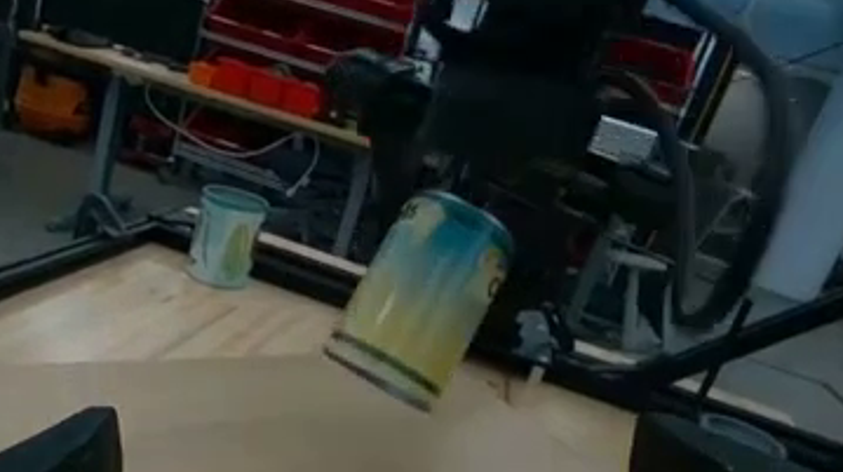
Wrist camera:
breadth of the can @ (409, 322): 6.1 cm
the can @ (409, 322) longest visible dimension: 9.9 cm
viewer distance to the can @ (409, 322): 37.3 cm
